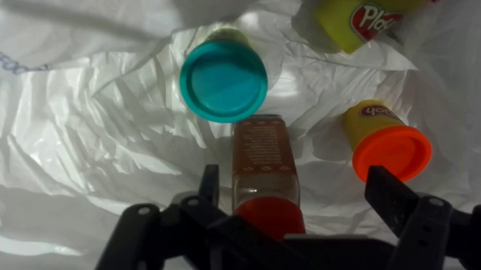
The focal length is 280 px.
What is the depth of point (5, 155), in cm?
26.3
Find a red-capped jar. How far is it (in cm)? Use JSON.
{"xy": [265, 150], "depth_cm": 18.5}
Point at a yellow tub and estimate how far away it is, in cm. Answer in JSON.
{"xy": [338, 22], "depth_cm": 15.2}
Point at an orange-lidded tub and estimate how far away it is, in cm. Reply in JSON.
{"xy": [392, 152], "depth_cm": 19.1}
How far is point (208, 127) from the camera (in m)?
0.236
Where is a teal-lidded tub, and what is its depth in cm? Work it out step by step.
Position in the image: (224, 80)
Endpoints: (196, 47), (250, 115)
Apparent span = sqrt((250 - 196)**2 + (115 - 47)**2) = 87 px
True span ~ 4.9 cm
Depth = focal length * true span / apparent span = 280 * 4.9 / 87 = 15.8 cm
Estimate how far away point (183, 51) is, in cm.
19.3
